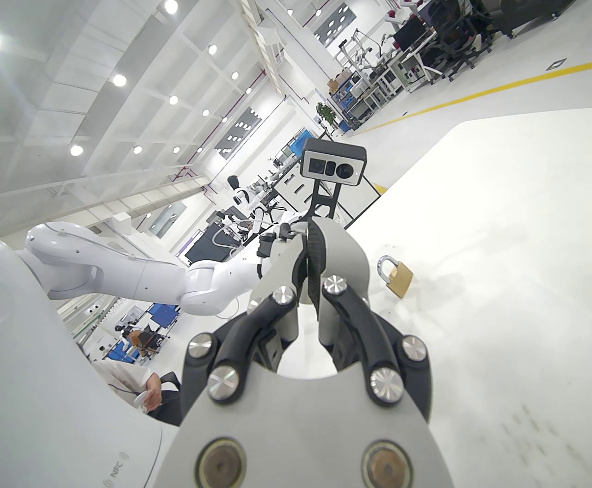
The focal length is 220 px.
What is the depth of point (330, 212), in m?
0.286
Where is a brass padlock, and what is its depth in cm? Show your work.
Position in the image: (397, 277)
Edges: (385, 284), (403, 264)
Size in the image = √((403 - 385)² + (284 - 264)²) = 27 px
Physical size ≈ 4.2 cm
Distance = focal length · physical size / size in the image = 220 · 4.2 / 27 = 34.2 cm
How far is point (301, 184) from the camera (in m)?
2.075
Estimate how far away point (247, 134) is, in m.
5.734
